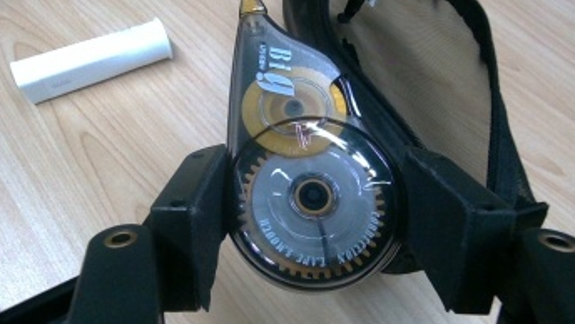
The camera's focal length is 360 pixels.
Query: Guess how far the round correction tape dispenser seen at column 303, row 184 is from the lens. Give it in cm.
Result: 9.1 cm
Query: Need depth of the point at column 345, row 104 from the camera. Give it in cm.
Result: 10.7 cm
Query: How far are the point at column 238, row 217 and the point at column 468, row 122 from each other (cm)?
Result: 21.9 cm
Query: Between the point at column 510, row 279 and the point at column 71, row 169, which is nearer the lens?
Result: The point at column 510, row 279
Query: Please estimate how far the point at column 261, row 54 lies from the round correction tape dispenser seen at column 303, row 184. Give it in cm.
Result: 5.1 cm
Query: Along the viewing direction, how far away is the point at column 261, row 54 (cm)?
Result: 11.8 cm
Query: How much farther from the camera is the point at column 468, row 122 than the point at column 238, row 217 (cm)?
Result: 16.4 cm
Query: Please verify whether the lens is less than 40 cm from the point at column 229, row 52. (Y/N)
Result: Y
